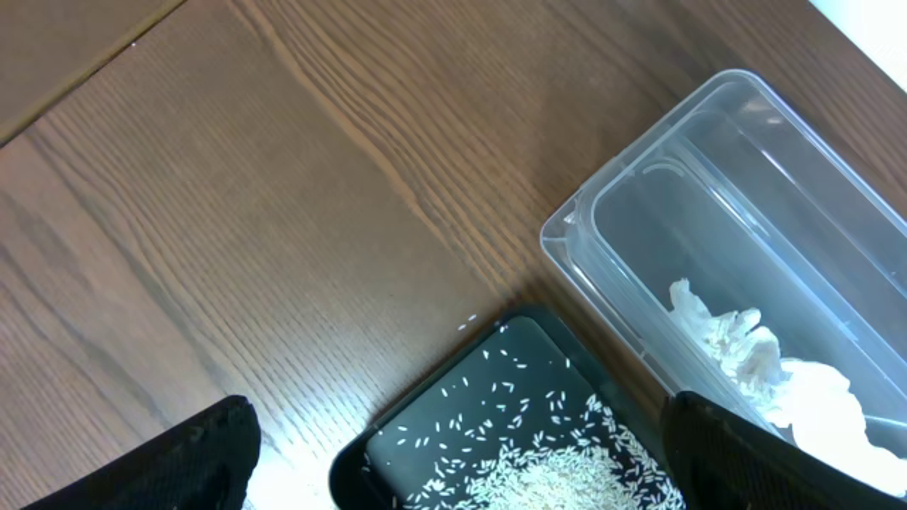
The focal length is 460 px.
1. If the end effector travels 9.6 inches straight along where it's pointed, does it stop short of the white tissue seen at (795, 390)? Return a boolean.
false
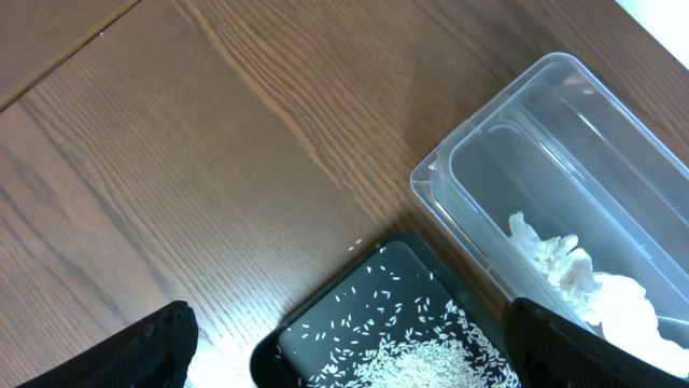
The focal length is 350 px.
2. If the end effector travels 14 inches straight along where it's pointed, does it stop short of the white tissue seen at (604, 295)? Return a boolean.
false
